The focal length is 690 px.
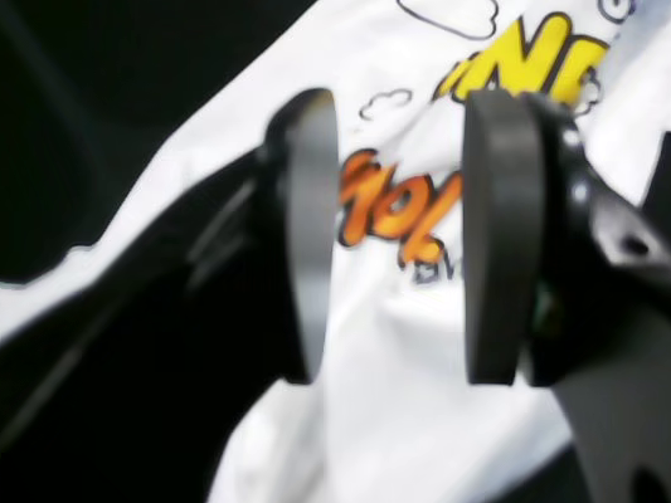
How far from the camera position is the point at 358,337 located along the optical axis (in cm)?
31.2

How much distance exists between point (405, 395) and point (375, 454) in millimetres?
27

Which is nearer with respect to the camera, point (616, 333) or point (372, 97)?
point (616, 333)

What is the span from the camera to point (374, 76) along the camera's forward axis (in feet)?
1.250

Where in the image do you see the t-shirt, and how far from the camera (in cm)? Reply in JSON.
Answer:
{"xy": [404, 16], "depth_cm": 39.4}

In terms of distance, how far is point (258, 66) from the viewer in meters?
0.396

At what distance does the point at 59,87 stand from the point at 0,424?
15.47 inches

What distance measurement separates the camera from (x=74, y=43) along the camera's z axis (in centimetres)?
42.7

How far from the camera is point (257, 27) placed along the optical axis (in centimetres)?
41.3

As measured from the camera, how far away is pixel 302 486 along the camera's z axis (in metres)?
0.295

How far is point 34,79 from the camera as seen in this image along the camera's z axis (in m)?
0.420

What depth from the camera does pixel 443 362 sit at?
30.1 centimetres

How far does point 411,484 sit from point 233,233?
222 mm

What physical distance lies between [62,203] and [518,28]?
10.56 inches

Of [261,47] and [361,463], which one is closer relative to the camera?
[361,463]

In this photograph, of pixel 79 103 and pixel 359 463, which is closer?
pixel 359 463

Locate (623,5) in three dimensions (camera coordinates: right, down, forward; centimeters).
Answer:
(16.6, -14.1, 36.7)

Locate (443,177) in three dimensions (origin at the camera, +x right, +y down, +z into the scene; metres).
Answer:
(0.055, -0.037, 0.337)
